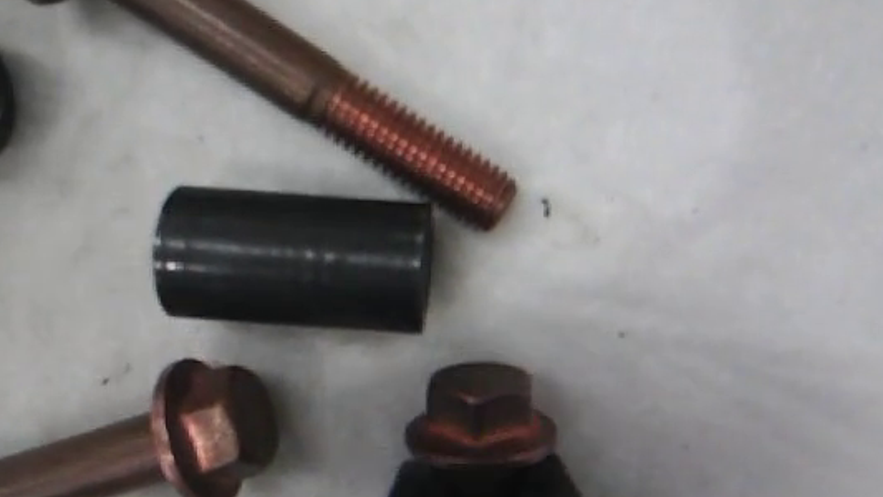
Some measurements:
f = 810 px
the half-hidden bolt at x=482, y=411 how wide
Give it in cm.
It's about 1.6 cm across.
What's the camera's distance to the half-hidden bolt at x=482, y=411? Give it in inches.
4.0 in from the camera.
